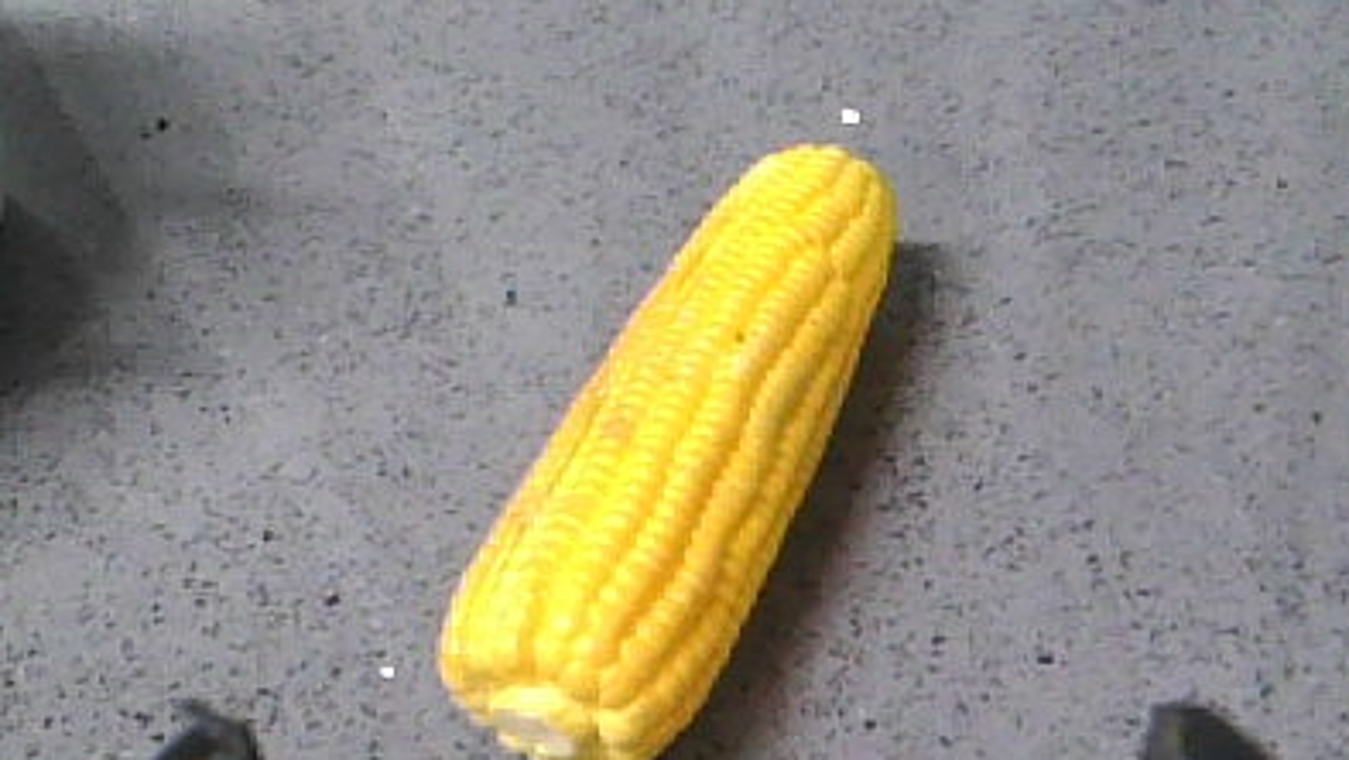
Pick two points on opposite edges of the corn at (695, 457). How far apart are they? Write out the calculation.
True size ≈ 4.8 cm
Edges: (576, 398), (796, 508)
Size in pixels = √((796 - 576)² + (508 - 398)²) = 246 px
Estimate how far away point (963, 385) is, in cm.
37.8
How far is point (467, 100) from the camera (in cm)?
48.9
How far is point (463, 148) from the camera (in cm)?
47.1
